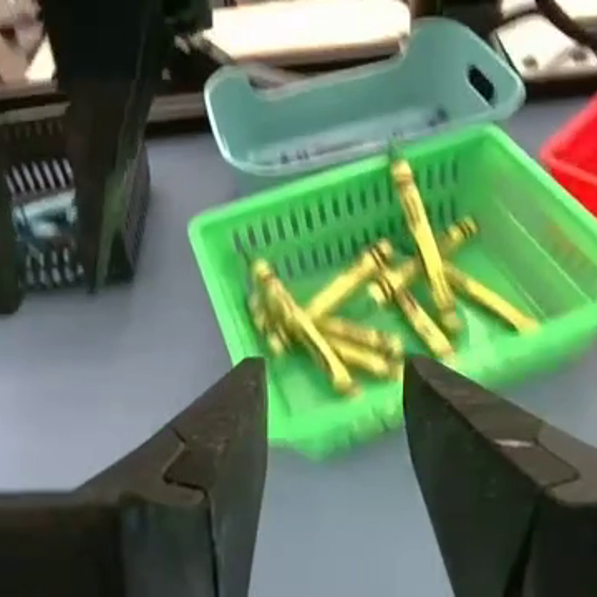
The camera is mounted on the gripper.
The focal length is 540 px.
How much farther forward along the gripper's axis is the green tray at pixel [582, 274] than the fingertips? Roughly 4.4 inches
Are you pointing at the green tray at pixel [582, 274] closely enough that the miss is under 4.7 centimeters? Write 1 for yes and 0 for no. 0
